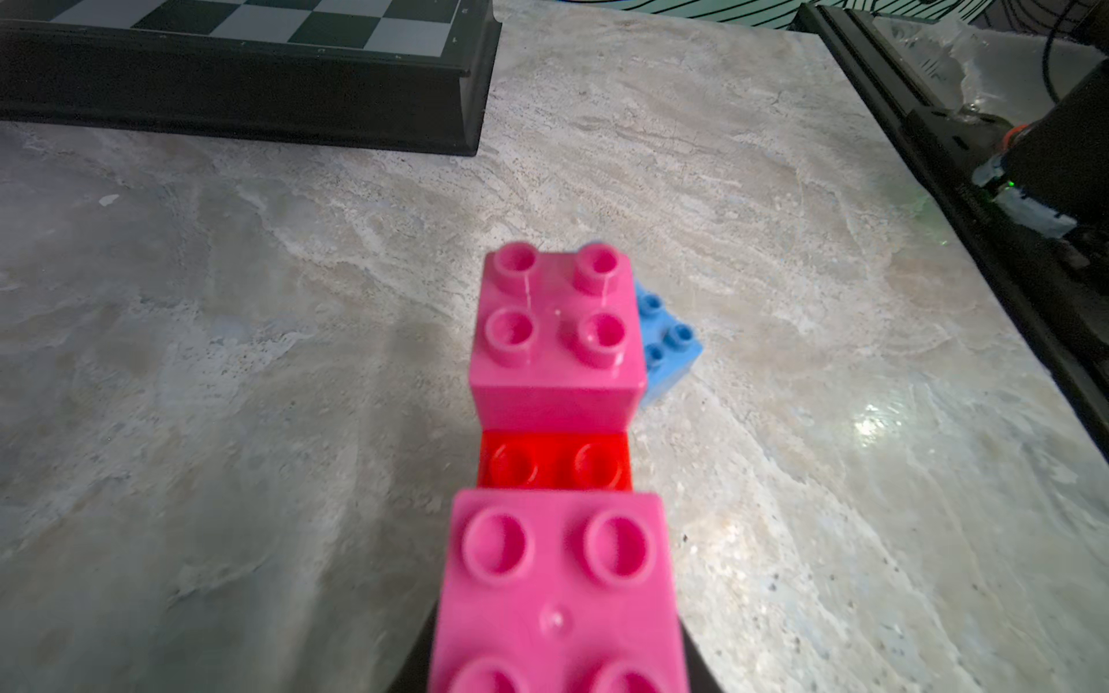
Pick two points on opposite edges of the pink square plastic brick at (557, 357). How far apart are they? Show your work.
Physical span: about 3.5 cm
Opposite edges: (557, 431), (559, 253)
Span in pixels = sqrt((559 - 557)^2 + (431 - 253)^2) = 178 px
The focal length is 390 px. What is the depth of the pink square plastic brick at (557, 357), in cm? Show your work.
Depth = focal length * physical span / span in pixels = 390 * 3.5 / 178 = 7.7 cm
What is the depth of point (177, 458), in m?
0.130
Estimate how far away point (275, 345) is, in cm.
15.0
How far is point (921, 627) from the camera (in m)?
0.119
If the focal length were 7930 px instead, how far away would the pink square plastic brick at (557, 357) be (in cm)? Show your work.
Depth = focal length * physical span / span in pixels = 7930 * 3.5 / 178 = 155.9 cm
